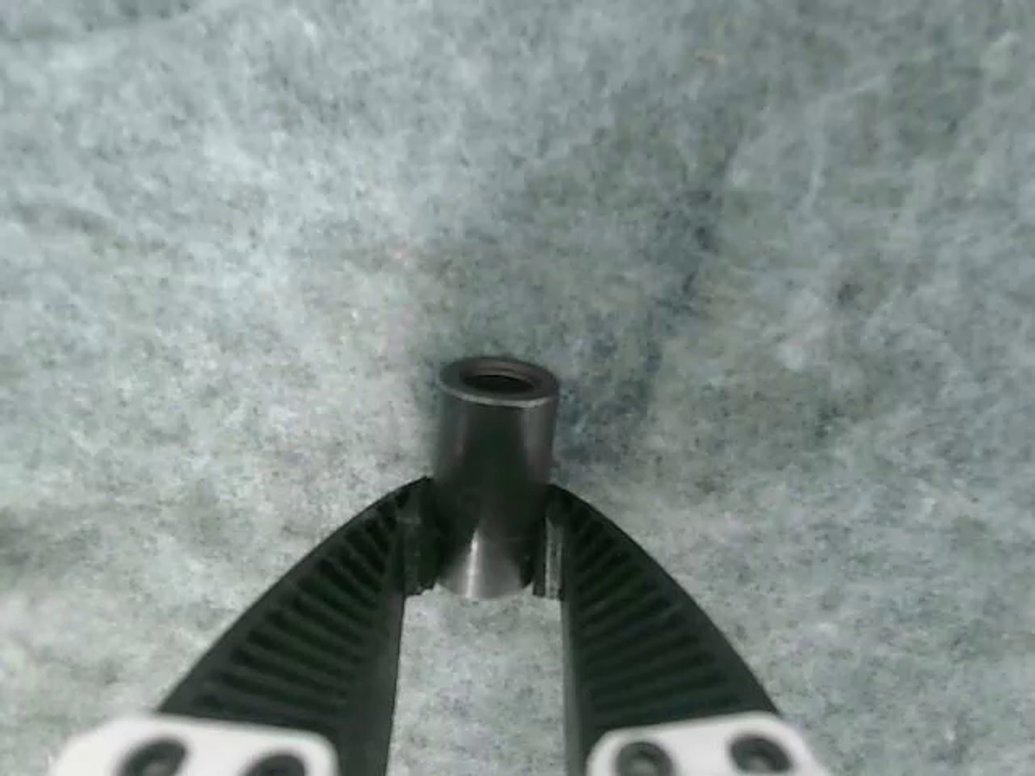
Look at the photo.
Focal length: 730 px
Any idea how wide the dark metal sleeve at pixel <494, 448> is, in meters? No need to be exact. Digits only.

0.02

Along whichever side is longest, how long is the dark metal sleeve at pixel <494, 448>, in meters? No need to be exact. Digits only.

0.04

